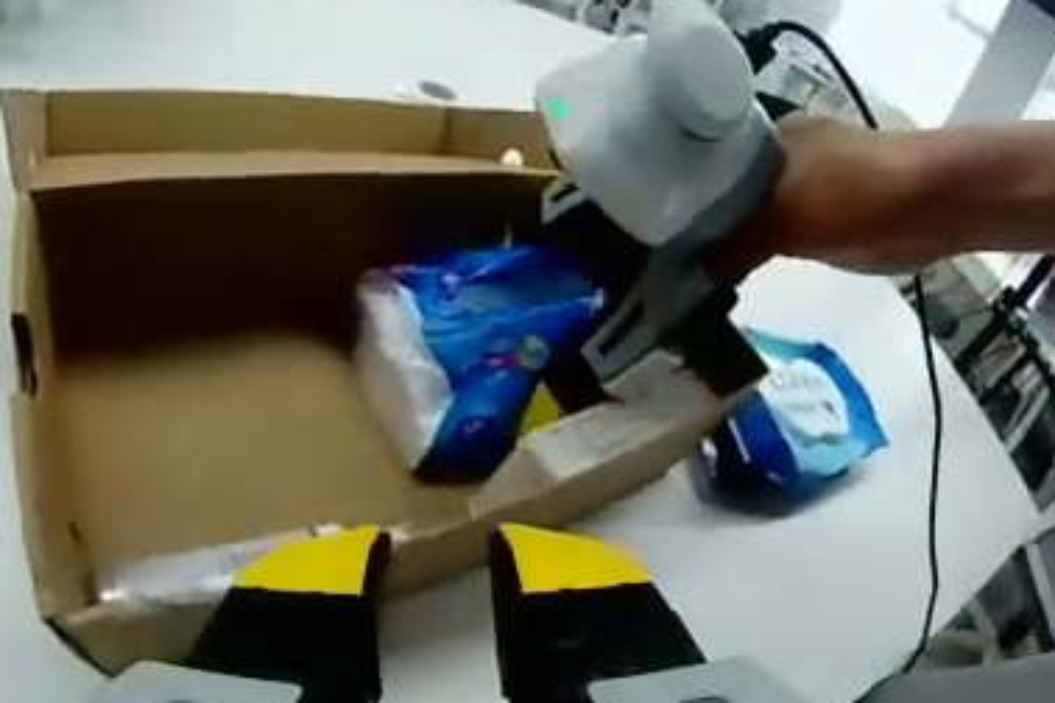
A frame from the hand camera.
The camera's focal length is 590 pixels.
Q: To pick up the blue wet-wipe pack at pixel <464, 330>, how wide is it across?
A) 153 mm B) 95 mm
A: B) 95 mm
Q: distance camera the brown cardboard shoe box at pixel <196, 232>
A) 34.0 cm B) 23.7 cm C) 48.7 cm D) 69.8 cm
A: B) 23.7 cm
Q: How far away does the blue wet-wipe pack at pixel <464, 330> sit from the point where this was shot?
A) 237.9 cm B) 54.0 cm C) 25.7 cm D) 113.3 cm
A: C) 25.7 cm
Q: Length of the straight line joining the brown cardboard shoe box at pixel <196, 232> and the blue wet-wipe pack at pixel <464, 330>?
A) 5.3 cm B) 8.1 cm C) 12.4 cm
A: C) 12.4 cm
